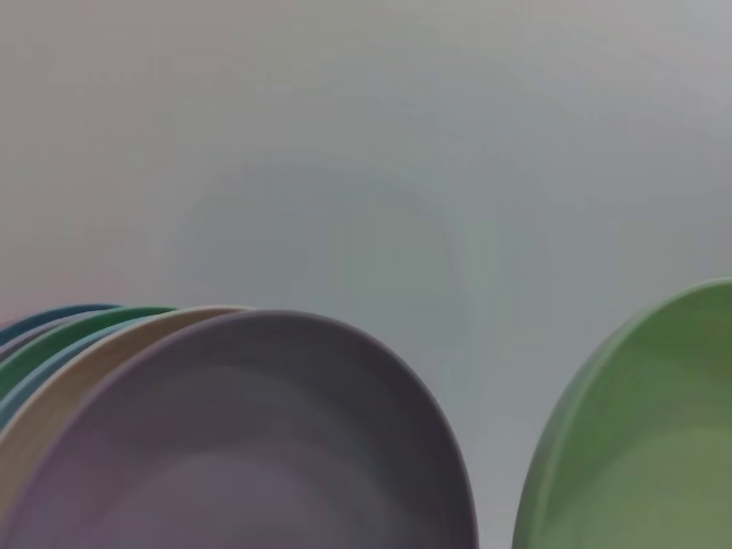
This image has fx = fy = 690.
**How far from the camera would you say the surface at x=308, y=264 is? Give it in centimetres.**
49.4 centimetres.

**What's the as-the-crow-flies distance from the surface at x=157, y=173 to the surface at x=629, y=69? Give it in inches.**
16.5 inches.

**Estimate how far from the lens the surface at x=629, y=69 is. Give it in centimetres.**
62.0 centimetres.

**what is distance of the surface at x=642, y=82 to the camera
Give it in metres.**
0.625 metres.

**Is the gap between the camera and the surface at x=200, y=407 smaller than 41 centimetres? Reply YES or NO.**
YES.

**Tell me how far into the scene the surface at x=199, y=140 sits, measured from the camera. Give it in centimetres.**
47.4 centimetres.

